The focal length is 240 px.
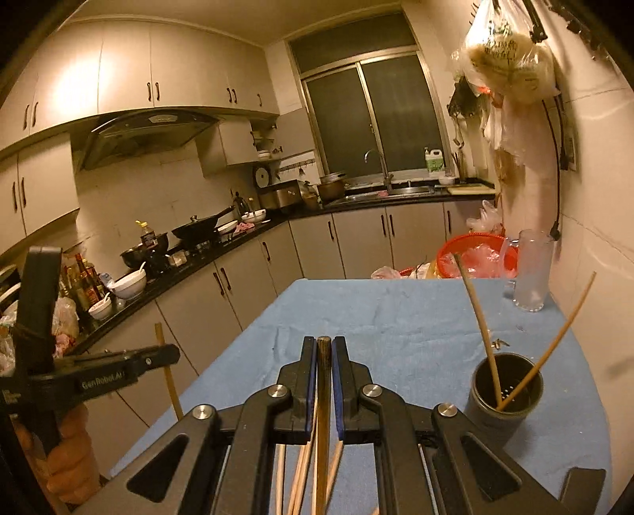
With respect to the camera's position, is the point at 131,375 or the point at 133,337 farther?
the point at 133,337

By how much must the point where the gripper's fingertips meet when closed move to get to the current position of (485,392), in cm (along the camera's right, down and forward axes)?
(18.4, 9.0, 7.7)

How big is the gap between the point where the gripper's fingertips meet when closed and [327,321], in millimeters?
388

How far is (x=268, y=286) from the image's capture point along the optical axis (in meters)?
1.572

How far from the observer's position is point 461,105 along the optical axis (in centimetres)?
108.4

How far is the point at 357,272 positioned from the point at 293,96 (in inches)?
67.35

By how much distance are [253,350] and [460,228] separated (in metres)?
1.357

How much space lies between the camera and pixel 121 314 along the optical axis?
2.328 feet

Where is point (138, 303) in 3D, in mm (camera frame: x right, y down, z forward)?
(-743, 96, 792)

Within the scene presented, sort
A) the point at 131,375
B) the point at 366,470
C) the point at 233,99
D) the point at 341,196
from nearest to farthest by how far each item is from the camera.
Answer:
the point at 131,375
the point at 366,470
the point at 233,99
the point at 341,196

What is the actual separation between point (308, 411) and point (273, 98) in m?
2.480

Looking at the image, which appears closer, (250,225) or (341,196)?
(250,225)

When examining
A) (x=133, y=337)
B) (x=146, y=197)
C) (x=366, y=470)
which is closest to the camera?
(x=366, y=470)

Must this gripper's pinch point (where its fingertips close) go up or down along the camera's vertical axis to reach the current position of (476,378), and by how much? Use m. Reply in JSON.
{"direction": "down", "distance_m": 0.063}

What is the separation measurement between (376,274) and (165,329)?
0.954 m

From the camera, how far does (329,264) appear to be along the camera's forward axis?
5.953 feet

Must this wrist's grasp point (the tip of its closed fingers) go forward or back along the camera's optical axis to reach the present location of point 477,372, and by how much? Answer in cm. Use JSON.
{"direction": "forward", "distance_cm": 6.8}

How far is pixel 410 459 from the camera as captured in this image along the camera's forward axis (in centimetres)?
4.9

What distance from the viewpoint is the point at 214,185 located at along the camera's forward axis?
1.754 metres

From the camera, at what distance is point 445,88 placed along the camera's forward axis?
49.71 inches

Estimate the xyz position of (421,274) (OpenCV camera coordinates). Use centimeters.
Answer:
(40.1, -2.3, 91.4)

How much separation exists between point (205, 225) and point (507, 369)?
151.9cm

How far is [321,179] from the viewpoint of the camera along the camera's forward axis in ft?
6.138

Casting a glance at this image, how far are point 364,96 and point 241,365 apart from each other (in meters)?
2.177

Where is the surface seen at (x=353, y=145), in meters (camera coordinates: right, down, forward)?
(0.290, -1.180, 1.903)

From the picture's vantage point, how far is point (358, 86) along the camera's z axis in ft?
5.240
